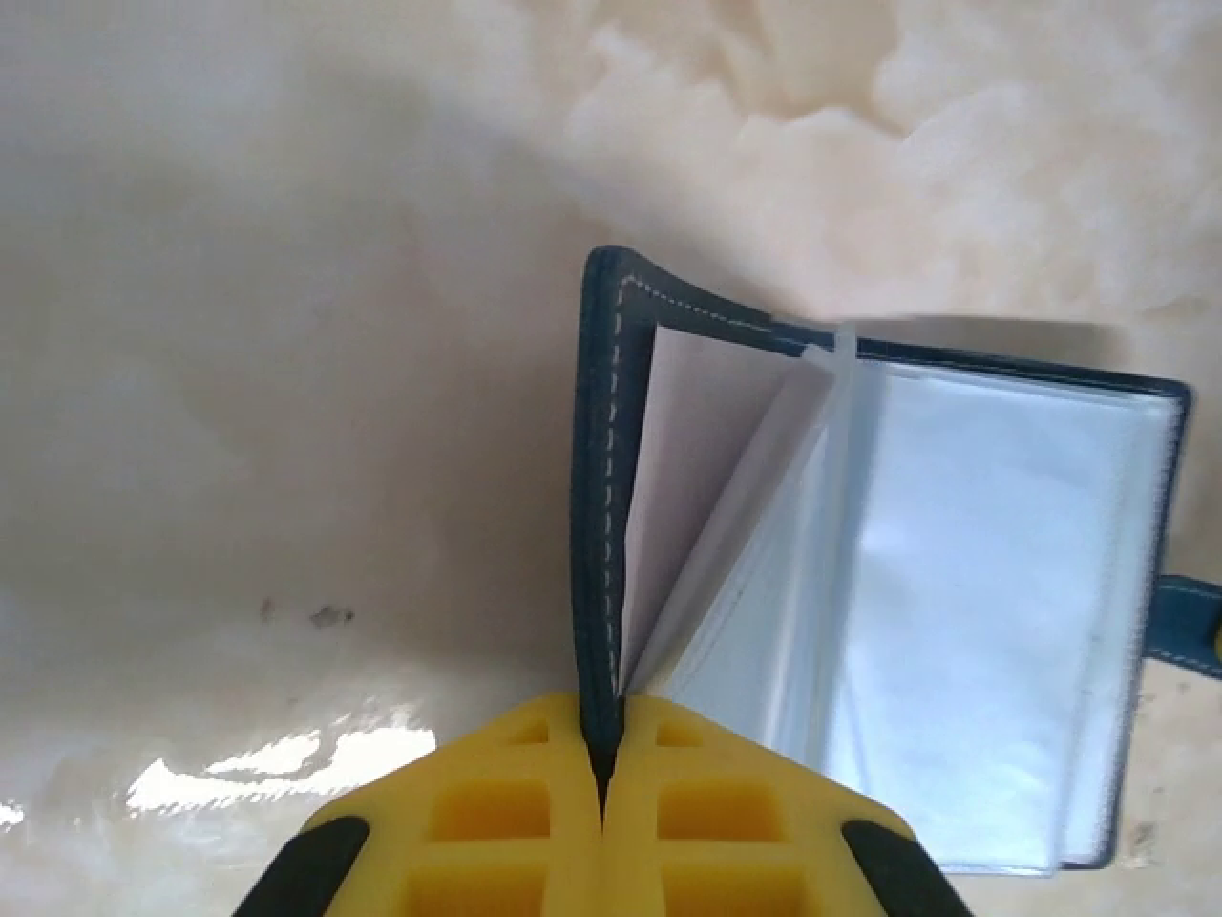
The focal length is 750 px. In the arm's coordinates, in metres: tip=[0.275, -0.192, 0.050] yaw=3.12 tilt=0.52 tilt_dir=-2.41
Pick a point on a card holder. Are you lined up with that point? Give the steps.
Card holder: pixel (631, 297)
Spot straight below the gripper: (519, 643)
Error right in the picture ≈ 0.003 m
Error up in the picture ≈ 0.054 m
Picture right, in the arm's axes = (cos(yaw), sin(yaw)) = (cos(3.12), sin(3.12)) = (-1.000, 0.022)
Picture up, in the arm's axes = (-sin(yaw), cos(yaw)) = (-0.022, -1.000)
Move = error right × picture right + error up × picture up = 0.003 × (-1.000, 0.022) + 0.054 × (-0.022, -1.000) = (-0.004, -0.054) m
Goal = tip + move = (0.275, -0.192) + (-0.004, -0.054) = (0.271, -0.246) m
Distance to move = √((-0.004)² + (-0.054)²) = 0.054 m
Lined up (within 0.02 m)? 0.054 ≥ 0.02, so no
